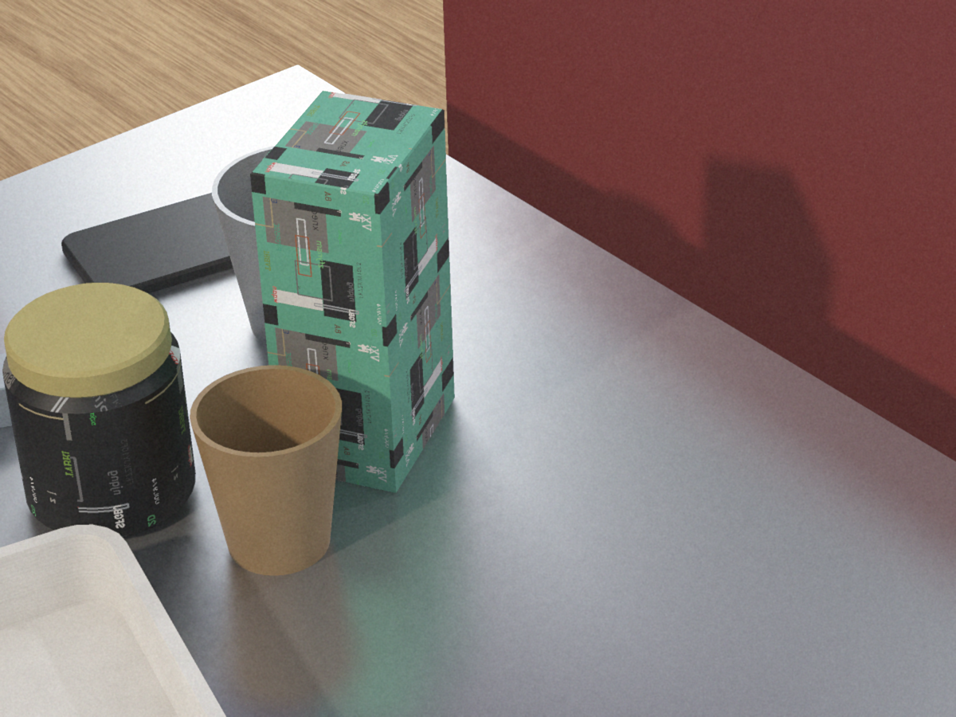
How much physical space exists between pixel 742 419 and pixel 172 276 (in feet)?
1.100

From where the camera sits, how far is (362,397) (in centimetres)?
104.0

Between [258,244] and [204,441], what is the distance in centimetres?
9.9

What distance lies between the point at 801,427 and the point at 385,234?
0.256 meters

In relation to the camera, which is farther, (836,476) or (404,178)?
(836,476)

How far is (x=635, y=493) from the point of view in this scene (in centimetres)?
106.5

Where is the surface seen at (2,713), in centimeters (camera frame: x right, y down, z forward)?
(-20.8, 15.5, 94.7)

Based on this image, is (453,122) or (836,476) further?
(453,122)

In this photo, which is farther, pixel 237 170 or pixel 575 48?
pixel 575 48

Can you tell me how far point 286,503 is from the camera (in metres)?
0.989

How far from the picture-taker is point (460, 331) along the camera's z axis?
118.1 centimetres

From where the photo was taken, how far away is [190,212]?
4.175ft

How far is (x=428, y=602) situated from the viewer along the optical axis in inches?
39.50

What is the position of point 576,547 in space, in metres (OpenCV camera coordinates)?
(0.047, 0.090, 1.033)

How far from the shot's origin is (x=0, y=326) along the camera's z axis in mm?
1195

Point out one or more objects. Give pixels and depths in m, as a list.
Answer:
- jar (99, 409): 0.994 m
- cup (272, 487): 0.980 m

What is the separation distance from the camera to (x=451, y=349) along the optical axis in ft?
3.641

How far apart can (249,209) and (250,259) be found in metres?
0.056
